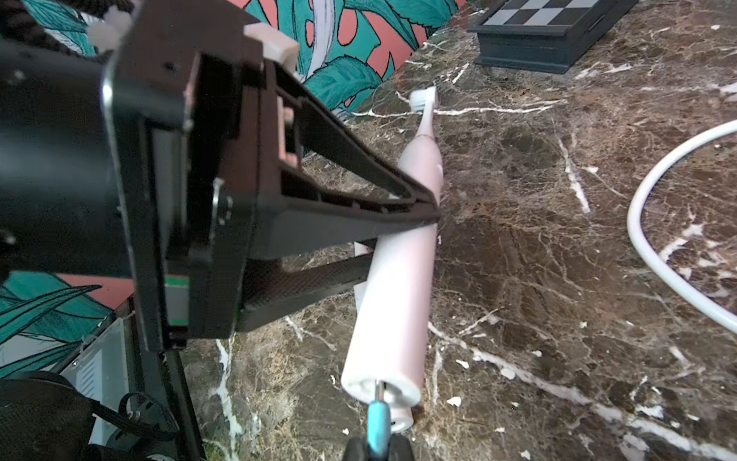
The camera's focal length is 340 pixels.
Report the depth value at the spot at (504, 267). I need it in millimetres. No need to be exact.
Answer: 243 mm
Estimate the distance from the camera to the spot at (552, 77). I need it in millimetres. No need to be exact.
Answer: 358 mm
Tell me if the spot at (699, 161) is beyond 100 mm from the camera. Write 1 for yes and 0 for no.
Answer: 1
